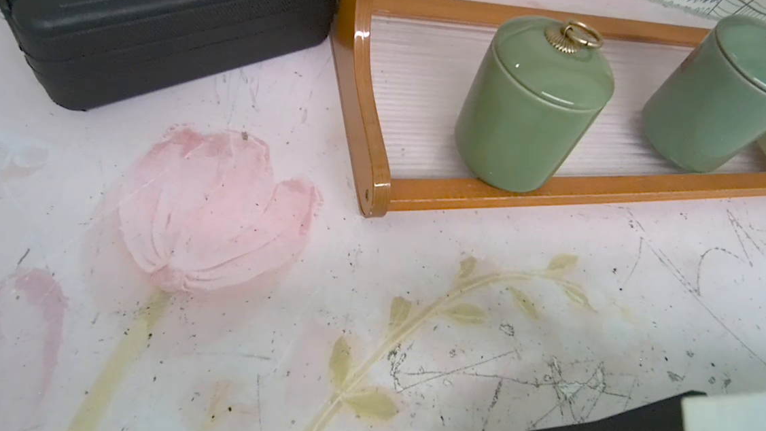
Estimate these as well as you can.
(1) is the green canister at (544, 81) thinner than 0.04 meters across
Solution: no
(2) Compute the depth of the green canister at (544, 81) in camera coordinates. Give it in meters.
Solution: approx. 0.244 meters
